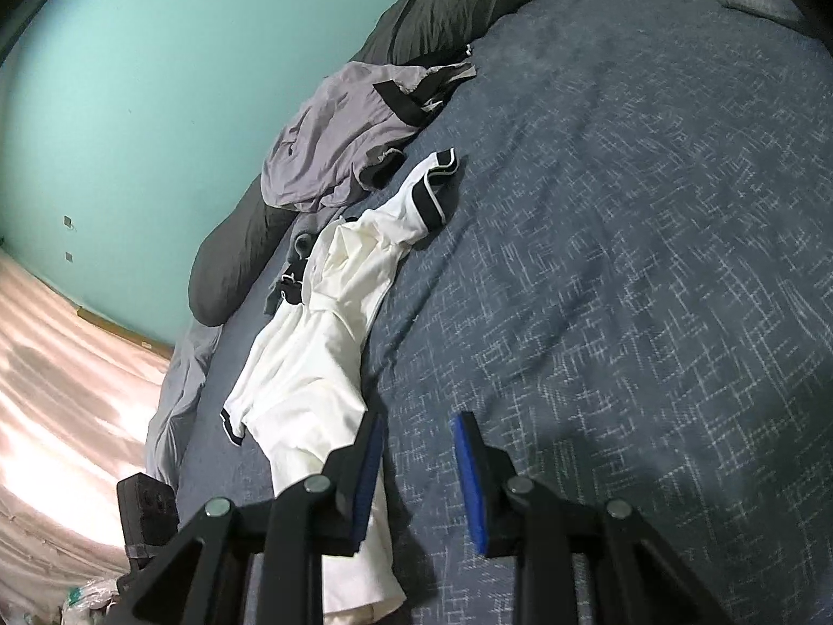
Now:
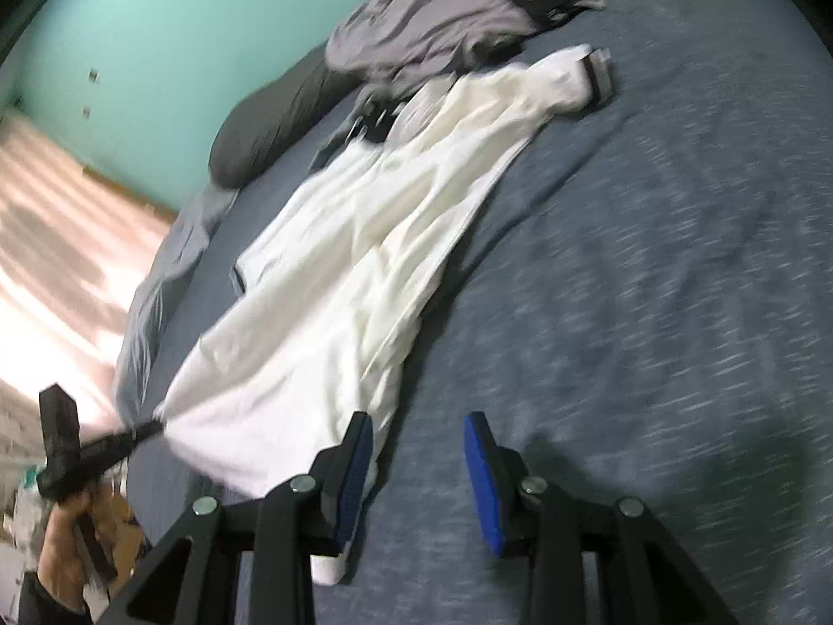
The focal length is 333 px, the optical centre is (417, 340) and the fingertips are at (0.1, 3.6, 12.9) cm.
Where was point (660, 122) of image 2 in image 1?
[490, 224]
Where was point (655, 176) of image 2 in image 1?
[477, 298]
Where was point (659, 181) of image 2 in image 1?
[479, 302]
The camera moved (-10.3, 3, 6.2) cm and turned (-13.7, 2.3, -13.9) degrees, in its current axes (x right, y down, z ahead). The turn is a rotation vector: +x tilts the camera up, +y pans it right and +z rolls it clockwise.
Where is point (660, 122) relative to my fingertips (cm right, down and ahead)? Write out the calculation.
In image 1: (490, 224)
Lens distortion: too large to triangulate
Estimated depth ~ 14.9 cm
Right of the camera ~ 17.2 cm
Down from the camera ~ -15.4 cm
From the fingertips = (right, down, depth) - fingertips = (17.2, -15.4, 14.9) - (0.1, 3.6, 12.9) = (17.1, -19.0, 2.0) cm
Between the fingers? no
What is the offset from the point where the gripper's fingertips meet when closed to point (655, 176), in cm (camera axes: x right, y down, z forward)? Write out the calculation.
In image 1: (477, 298)
Lens distortion: too large to triangulate
Estimated depth ~ 14.3 cm
Right of the camera ~ 14.3 cm
Down from the camera ~ -9.8 cm
From the fingertips = (right, down, depth) - fingertips = (14.3, -9.8, 14.3) - (0.1, 3.6, 12.9) = (14.2, -13.4, 1.4) cm
Between the fingers? no
